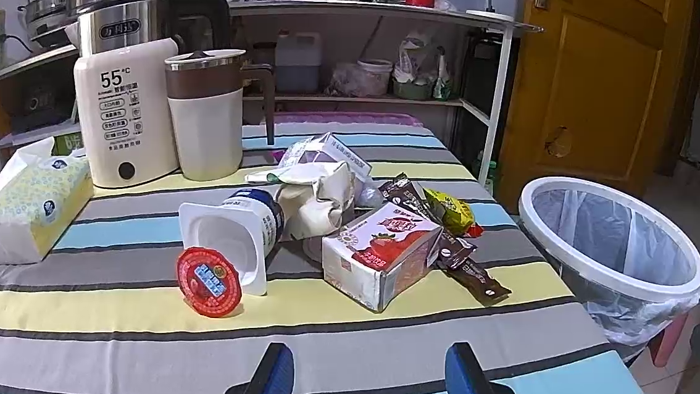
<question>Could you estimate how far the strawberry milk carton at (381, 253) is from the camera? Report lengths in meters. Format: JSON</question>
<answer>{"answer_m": 0.242}</answer>
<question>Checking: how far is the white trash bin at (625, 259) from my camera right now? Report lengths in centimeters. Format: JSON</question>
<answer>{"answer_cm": 44.6}</answer>
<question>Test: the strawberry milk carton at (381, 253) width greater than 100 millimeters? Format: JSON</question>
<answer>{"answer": false}</answer>
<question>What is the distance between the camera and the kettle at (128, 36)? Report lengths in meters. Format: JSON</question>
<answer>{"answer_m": 0.291}</answer>
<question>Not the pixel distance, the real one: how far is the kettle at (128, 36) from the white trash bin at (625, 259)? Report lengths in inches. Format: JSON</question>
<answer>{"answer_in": 26.6}</answer>
